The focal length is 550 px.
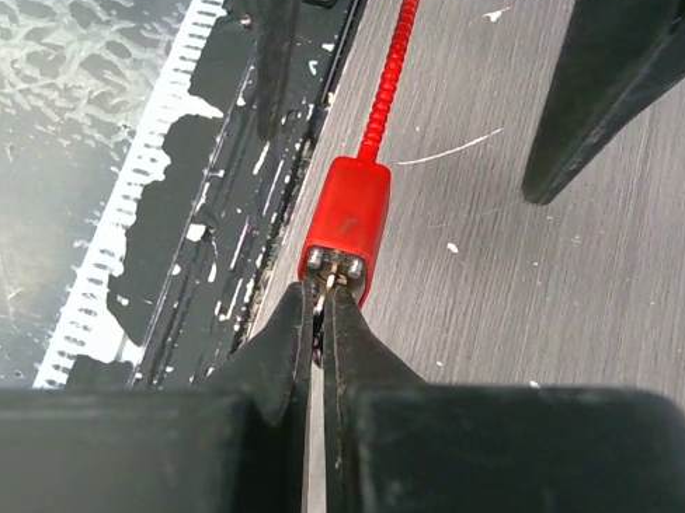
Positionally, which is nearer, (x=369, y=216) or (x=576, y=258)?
(x=369, y=216)

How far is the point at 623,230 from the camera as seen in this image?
0.38 metres

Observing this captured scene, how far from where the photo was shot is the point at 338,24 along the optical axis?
1.406ft

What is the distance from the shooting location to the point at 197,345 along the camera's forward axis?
1.257ft

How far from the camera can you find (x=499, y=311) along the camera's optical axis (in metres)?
0.38

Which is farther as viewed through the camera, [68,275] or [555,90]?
[68,275]

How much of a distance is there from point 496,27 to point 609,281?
20.8 centimetres

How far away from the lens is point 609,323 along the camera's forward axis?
1.209 feet

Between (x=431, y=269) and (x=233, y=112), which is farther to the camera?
(x=233, y=112)

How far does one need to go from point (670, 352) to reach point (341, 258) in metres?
0.32

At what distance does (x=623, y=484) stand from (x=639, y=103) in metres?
0.14

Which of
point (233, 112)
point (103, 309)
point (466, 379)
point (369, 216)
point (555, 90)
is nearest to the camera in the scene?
point (369, 216)

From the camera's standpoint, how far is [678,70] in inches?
5.46

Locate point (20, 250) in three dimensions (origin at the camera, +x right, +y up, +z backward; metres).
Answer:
(-0.241, 0.005, -0.405)

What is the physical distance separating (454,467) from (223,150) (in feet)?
1.32

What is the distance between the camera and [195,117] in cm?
41.7

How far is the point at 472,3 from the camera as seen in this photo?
0.42 meters

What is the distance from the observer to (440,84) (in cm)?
41.3

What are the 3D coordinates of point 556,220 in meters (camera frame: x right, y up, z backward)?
(0.149, 0.025, -0.385)

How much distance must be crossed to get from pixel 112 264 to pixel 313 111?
0.19 meters

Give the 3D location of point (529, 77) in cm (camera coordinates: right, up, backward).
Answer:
(14.0, 13.4, -40.9)

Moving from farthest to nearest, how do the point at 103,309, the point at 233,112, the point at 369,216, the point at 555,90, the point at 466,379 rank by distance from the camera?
the point at 233,112 > the point at 103,309 > the point at 466,379 > the point at 555,90 > the point at 369,216

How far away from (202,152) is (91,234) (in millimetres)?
103
